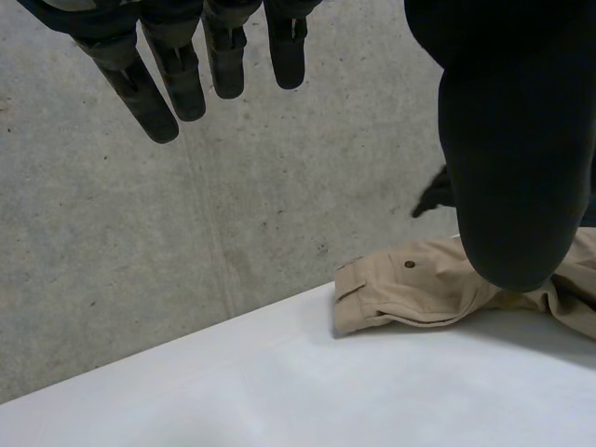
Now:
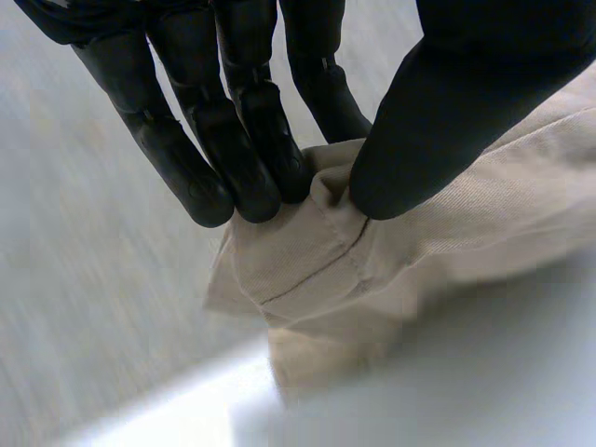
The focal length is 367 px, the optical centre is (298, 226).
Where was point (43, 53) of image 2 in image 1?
out of view
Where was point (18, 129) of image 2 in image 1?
out of view
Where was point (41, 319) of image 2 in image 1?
out of view
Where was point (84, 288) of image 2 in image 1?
out of view
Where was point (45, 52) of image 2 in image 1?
out of view
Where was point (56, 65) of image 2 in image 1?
out of view
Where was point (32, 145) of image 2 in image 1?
out of view
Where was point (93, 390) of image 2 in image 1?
out of view
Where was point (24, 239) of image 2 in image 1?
out of view
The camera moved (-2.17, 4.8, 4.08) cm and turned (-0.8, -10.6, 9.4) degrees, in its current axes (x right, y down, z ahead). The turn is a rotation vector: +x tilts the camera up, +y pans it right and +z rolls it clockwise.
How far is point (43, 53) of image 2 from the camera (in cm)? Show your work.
Same point in image 1: out of view, so can't triangulate
Depth ≈ 52.0 cm
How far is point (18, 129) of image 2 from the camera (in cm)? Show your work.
Same point in image 1: out of view, so can't triangulate
Depth ≈ 51.2 cm
